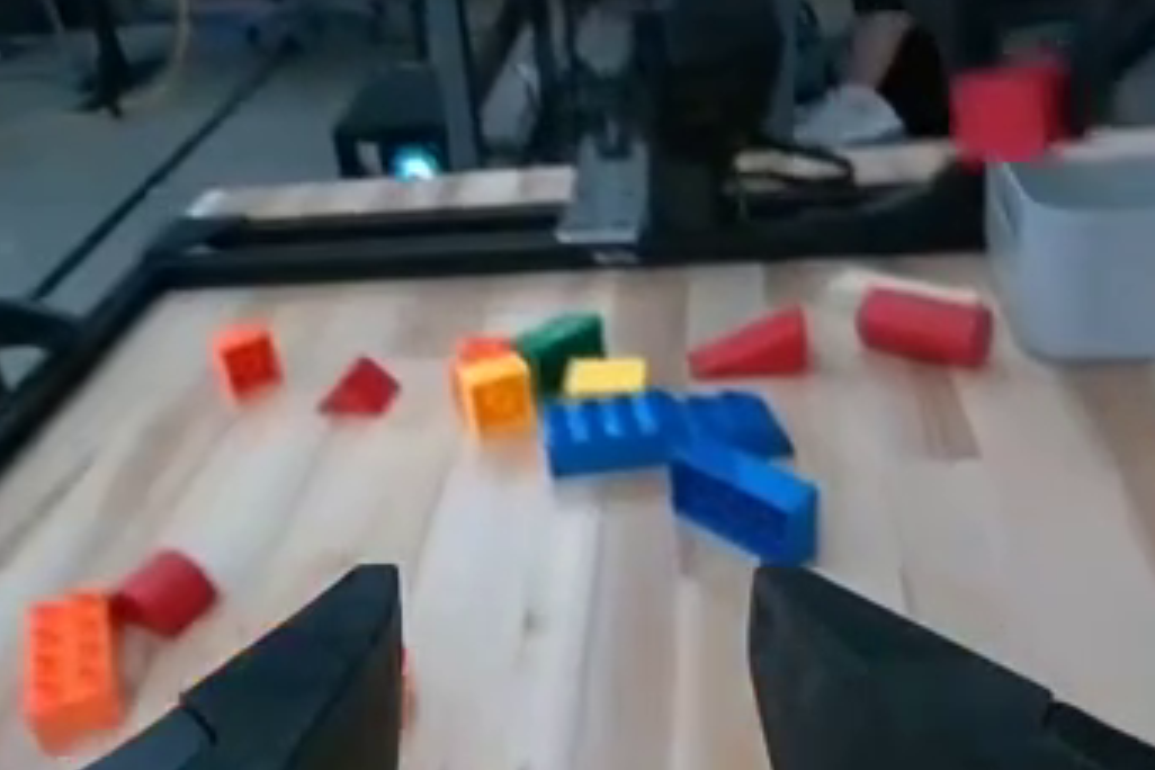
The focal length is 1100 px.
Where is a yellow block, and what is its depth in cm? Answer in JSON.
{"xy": [602, 379], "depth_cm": 54.6}
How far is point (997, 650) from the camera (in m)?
0.391
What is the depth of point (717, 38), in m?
0.613
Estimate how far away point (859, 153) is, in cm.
80.0
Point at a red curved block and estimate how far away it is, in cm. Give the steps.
Position in the image: (160, 602)
Edges: (132, 623), (197, 568)
Size in pixels = √((197 − 132)² + (623 − 568)²) = 85 px
True size ≈ 3.4 cm
Distance from the camera = focal length × true size / size in pixels = 1100 × 3.4 / 85 = 44.0 cm
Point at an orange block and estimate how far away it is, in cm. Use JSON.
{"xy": [69, 670], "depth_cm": 41.9}
